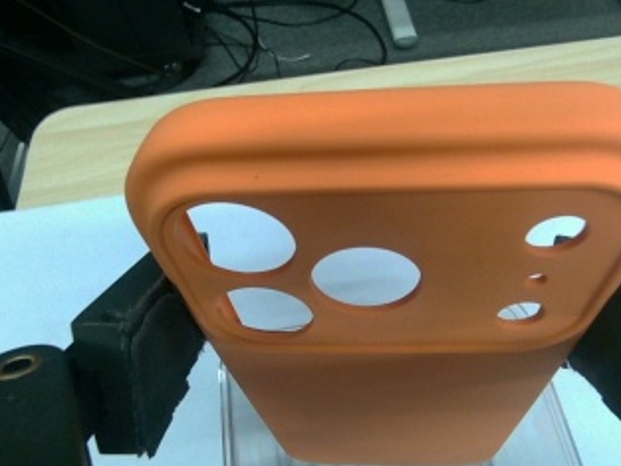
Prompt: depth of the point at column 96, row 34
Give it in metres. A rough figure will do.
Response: about 1.17m

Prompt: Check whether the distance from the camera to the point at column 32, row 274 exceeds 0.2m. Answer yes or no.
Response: yes

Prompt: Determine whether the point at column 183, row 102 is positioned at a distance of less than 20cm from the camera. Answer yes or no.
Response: no

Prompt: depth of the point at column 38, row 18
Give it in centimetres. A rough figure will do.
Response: about 110cm

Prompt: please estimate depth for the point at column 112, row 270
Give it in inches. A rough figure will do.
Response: about 10in

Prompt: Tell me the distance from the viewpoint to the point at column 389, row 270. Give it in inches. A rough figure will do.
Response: about 9in

